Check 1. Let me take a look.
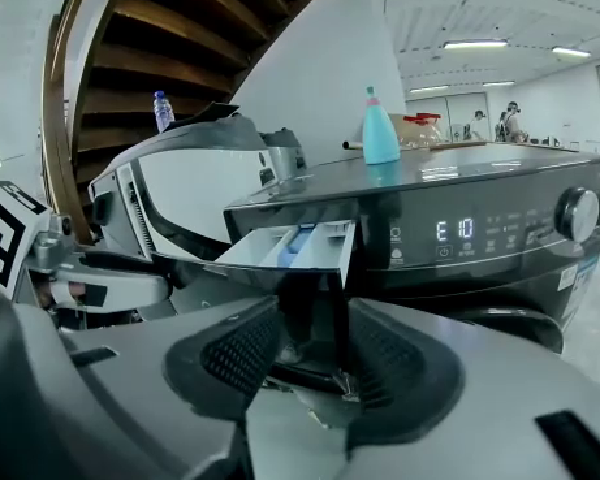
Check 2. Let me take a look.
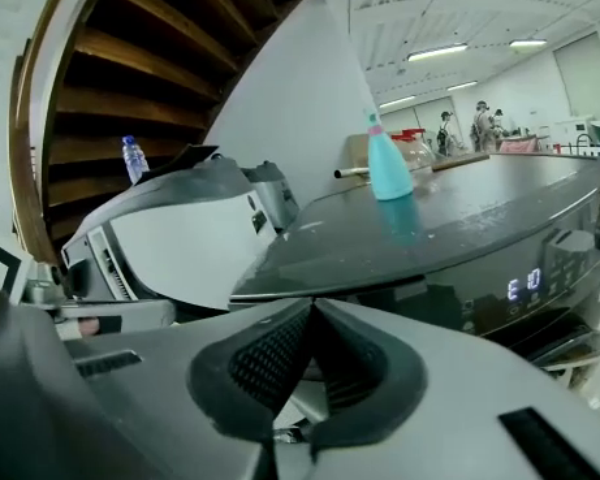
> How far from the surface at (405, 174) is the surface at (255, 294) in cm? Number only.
33.0
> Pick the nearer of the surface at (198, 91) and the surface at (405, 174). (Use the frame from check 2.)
surface at (405, 174)
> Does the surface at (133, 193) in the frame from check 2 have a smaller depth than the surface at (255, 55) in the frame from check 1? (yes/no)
Yes
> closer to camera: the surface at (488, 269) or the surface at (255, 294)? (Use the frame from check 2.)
surface at (488, 269)
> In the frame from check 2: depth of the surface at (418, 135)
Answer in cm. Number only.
74.6
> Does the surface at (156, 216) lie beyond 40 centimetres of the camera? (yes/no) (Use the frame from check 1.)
Yes
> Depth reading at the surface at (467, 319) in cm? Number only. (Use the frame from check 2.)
14.3
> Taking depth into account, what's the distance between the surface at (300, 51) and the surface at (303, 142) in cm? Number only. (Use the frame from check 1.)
77.2
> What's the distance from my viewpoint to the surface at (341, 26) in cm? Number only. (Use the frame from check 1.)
97.2
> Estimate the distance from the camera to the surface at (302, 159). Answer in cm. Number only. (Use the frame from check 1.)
133.8
